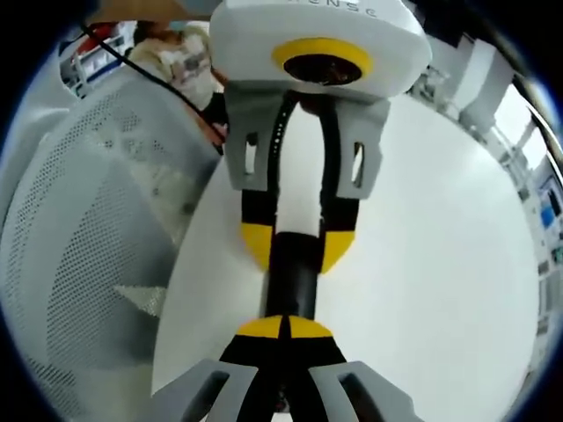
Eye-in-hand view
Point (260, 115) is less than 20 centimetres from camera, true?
yes
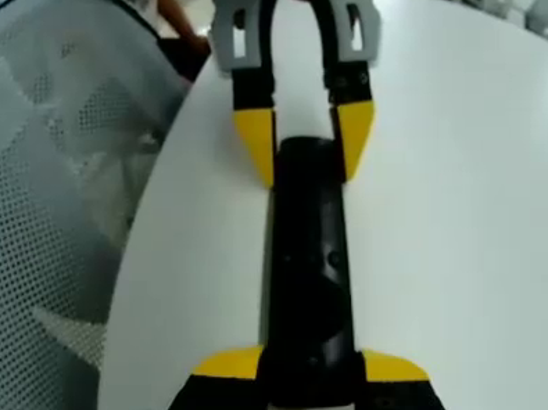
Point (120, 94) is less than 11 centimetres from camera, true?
no
